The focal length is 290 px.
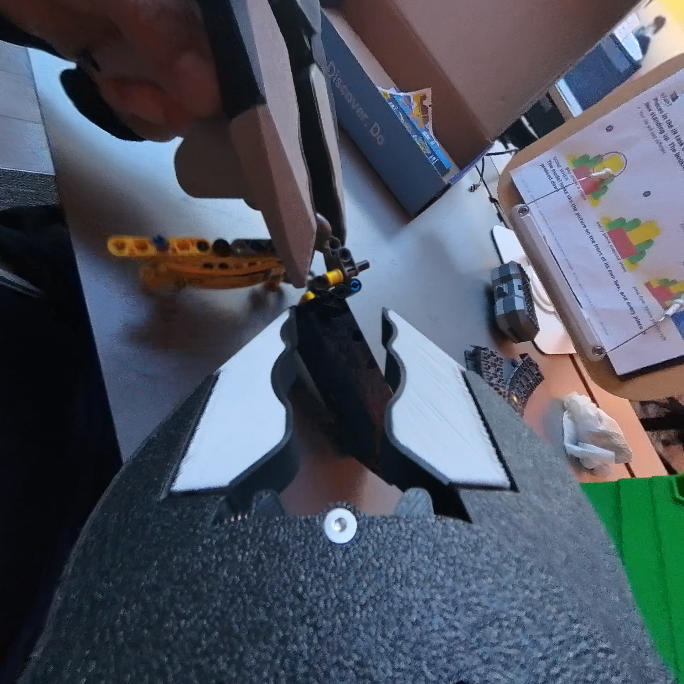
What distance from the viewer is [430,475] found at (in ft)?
0.21

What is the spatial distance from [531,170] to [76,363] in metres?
0.50

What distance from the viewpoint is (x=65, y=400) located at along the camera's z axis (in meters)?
0.15

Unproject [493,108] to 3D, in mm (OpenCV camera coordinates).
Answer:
(225, -348, 428)

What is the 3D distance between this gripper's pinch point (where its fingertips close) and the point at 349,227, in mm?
164

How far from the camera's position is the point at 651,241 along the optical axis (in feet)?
1.05

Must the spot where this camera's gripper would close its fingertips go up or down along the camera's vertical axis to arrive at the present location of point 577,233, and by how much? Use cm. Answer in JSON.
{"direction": "up", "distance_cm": 11.7}

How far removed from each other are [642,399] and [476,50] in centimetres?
51.5

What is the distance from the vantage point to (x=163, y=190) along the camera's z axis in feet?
0.63

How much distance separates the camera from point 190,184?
12.6 centimetres

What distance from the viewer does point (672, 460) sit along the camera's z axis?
1.96m

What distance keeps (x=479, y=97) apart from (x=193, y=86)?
493 millimetres

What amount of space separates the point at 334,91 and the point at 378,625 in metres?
0.41

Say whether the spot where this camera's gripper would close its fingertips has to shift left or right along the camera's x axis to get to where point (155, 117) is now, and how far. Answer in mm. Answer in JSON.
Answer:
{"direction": "left", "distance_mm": 83}

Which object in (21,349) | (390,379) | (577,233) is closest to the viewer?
(390,379)

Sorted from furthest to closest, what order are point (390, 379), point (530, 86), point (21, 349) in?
point (530, 86) → point (21, 349) → point (390, 379)

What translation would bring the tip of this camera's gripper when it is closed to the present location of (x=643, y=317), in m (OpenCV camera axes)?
(0.343, -0.014, 0.174)

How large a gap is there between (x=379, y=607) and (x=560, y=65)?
24.34 inches

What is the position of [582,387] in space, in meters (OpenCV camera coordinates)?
(0.383, 0.072, 0.457)

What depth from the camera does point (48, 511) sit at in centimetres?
13.6

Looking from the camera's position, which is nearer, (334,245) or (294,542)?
(294,542)

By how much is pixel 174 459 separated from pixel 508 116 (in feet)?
1.92

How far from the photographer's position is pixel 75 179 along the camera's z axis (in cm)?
16.6

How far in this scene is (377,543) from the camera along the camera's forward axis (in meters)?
0.05

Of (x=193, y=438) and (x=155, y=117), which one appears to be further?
(x=155, y=117)

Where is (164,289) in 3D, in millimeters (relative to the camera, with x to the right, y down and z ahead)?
(-106, -31, 172)
